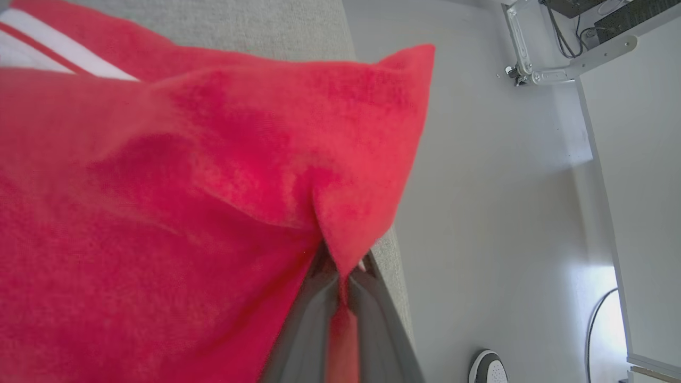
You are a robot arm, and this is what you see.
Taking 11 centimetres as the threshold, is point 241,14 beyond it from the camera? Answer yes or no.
Yes.
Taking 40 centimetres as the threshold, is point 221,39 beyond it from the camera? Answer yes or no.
No.
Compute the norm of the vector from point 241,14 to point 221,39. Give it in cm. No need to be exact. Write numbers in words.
Three centimetres.
